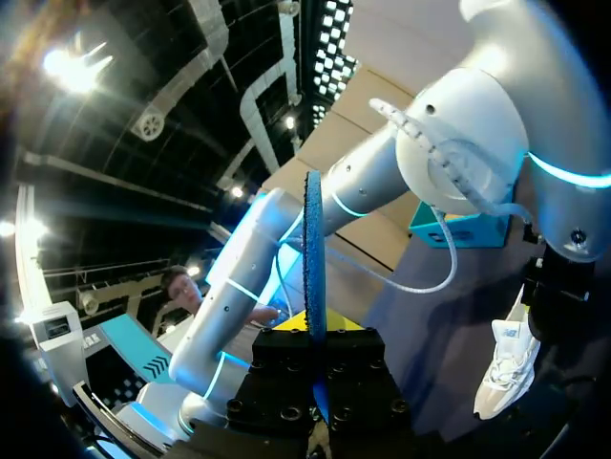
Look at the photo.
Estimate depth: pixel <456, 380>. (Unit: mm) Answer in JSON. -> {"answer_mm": 284}
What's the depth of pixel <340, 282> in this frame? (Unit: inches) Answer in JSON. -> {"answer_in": 80.0}
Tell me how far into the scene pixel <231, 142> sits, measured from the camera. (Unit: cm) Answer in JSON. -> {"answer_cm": 471.1}
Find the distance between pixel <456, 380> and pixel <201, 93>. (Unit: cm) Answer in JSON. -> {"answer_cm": 505.8}
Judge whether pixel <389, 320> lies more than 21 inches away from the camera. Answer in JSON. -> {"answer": true}
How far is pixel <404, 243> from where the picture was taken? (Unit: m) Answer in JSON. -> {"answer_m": 2.262}
